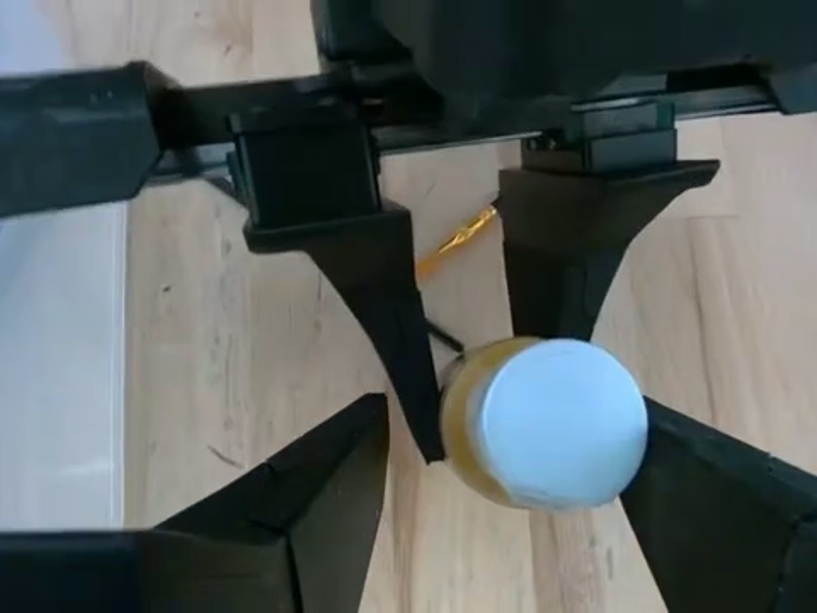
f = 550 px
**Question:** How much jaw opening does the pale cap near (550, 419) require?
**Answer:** 1.1 inches.

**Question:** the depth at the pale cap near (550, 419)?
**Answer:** 3.4 inches.

